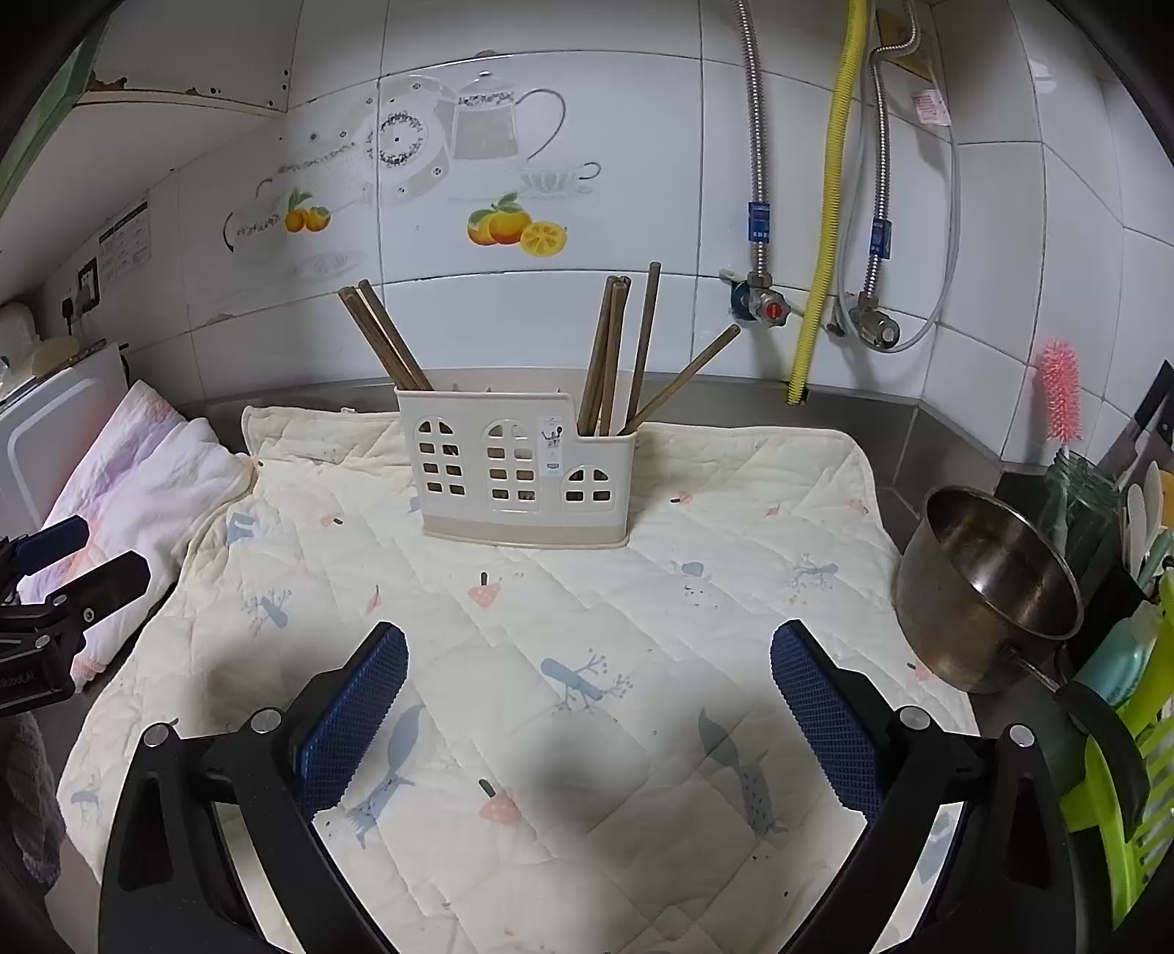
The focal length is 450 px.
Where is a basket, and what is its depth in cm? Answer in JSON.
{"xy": [503, 468], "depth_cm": 36.0}
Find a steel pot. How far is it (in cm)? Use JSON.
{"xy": [952, 577], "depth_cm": 23.2}
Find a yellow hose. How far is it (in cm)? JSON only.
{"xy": [833, 236], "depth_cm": 34.4}
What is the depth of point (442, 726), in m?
0.245
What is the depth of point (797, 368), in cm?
44.5
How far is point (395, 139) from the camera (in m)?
0.324
